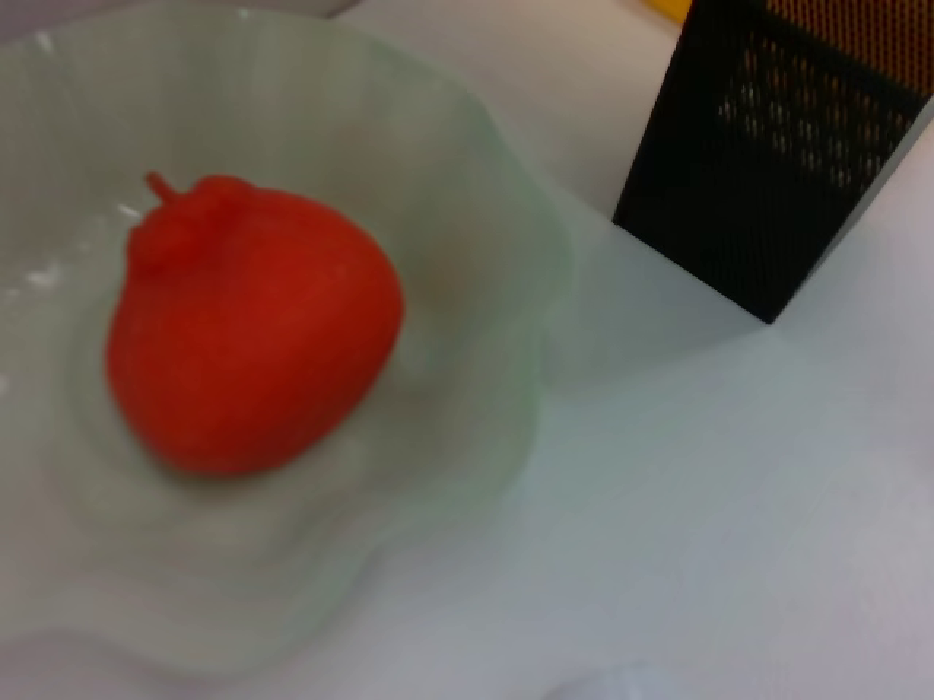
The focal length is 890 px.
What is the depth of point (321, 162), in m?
0.327
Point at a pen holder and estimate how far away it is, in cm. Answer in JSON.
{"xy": [788, 146], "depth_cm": 27.4}
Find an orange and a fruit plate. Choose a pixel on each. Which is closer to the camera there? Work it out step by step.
Orange: at (250, 343), depth ~ 23.6 cm
Fruit plate: at (511, 279), depth ~ 28.4 cm
Compare the depths: 23.6 < 28.4
Closer to the camera: orange
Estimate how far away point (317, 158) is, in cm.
32.7
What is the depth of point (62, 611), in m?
0.254
